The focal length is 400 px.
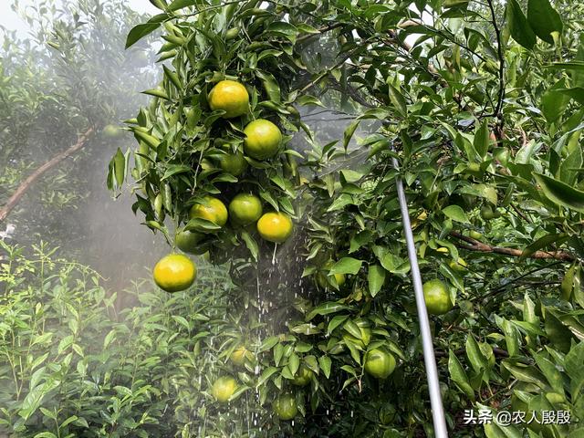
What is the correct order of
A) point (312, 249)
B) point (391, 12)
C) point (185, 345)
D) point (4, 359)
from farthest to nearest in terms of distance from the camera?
1. point (185, 345)
2. point (4, 359)
3. point (312, 249)
4. point (391, 12)

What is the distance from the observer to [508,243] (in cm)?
96

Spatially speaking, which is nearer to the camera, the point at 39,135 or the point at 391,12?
the point at 391,12

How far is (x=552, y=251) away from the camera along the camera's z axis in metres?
0.74

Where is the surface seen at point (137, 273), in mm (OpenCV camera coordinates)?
(-770, 270, 2010)

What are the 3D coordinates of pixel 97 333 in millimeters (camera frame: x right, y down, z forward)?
(-697, 410, 1443)

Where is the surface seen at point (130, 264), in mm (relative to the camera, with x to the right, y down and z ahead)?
(-814, 227, 2029)

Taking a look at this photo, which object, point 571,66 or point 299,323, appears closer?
point 571,66

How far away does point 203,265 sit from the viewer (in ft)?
5.91

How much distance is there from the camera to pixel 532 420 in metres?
0.41

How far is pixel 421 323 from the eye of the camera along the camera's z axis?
1.48 ft

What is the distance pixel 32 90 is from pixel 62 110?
0.16m

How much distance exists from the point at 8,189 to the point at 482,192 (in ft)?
7.35

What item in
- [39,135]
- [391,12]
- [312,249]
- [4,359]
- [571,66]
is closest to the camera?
[571,66]

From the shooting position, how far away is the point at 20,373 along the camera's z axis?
3.63ft

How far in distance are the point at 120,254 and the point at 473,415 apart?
1883mm

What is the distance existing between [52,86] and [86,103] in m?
0.22

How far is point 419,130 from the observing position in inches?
31.7

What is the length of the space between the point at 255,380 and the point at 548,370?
64cm

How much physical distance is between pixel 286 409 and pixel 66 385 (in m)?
0.66

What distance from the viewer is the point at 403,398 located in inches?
37.1

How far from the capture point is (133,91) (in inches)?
92.7

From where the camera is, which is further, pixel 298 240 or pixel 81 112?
pixel 81 112
